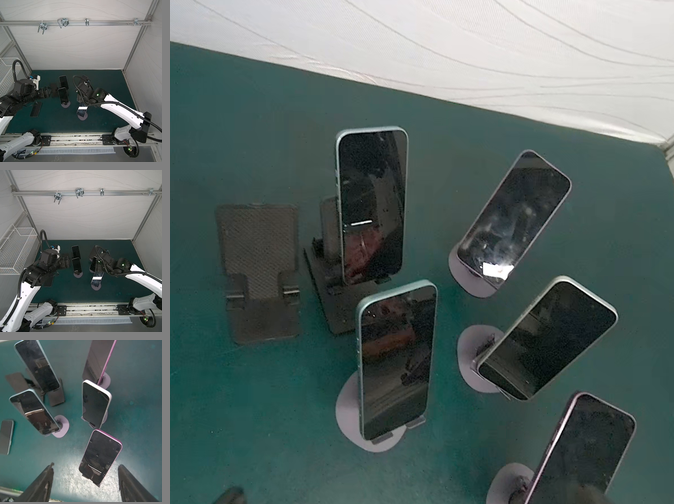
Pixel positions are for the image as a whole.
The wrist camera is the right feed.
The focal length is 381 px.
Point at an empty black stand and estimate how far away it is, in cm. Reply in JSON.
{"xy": [260, 274], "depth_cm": 36.4}
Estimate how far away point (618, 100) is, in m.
0.695
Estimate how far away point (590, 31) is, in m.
0.571
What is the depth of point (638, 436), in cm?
52.1
